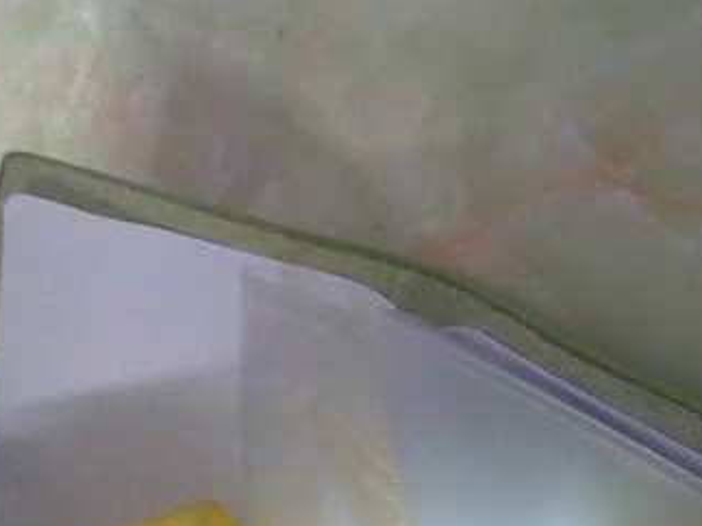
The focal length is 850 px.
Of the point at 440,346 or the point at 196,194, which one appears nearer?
the point at 440,346

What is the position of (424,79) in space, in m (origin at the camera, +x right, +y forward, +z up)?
(0.011, 0.133, 0.028)

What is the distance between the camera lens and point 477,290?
127 millimetres

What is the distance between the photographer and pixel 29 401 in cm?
15.6

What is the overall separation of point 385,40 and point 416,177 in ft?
0.077

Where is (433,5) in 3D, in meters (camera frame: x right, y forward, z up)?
(0.012, 0.131, 0.039)

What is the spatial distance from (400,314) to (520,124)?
34 millimetres

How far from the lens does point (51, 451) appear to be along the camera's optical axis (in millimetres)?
158

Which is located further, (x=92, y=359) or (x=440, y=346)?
(x=92, y=359)

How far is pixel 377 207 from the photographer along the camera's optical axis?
0.463 feet

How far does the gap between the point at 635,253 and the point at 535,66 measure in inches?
1.16

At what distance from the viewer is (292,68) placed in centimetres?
15.6

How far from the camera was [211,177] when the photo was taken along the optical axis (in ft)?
0.574

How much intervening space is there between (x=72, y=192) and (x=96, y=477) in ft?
0.182

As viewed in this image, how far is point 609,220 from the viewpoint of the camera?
11.1cm

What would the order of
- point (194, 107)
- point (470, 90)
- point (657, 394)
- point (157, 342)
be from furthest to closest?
point (194, 107)
point (157, 342)
point (470, 90)
point (657, 394)

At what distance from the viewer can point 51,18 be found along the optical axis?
22.9cm

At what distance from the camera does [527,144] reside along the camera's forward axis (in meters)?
0.120

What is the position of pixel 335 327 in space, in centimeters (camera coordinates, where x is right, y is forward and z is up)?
(-0.3, 14.0, -1.1)

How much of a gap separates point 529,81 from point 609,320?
35 millimetres

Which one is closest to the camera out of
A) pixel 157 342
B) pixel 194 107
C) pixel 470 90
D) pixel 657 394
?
pixel 657 394

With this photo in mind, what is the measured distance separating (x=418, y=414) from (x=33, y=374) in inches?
2.94

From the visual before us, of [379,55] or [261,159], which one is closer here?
[379,55]
